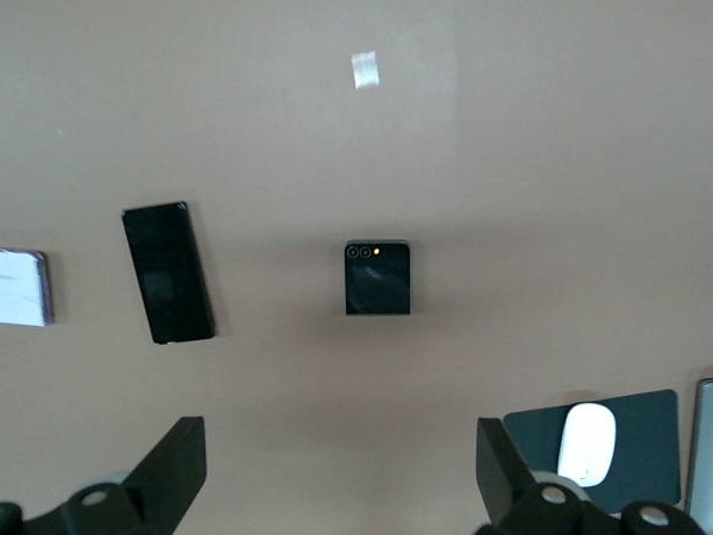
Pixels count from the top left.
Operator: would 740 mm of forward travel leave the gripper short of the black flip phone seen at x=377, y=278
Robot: no
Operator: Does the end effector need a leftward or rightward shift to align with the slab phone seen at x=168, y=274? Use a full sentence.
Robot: The slab phone seen at x=168, y=274 is positioned to the gripper's left.
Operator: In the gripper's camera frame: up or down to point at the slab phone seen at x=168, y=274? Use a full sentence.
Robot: To point straight at the slab phone seen at x=168, y=274, the robot's hand shifts in its camera picture up.
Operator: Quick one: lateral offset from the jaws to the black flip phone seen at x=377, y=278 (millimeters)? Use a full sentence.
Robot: The lateral shift required before the jaws line up with the black flip phone seen at x=377, y=278 is 17 mm to the right.
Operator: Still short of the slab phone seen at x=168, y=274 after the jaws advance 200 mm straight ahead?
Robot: yes
